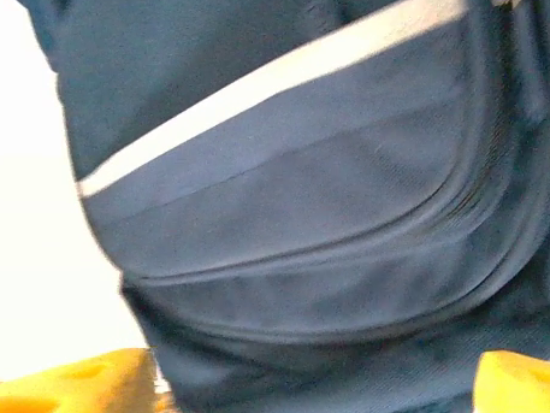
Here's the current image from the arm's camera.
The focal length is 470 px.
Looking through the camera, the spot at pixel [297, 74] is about 7 inches away.
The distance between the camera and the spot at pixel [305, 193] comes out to 7 inches.
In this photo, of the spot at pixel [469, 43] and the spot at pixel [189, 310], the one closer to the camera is the spot at pixel [469, 43].
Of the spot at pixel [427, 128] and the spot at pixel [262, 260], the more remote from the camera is the spot at pixel [262, 260].
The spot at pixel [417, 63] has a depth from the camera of 6 inches.
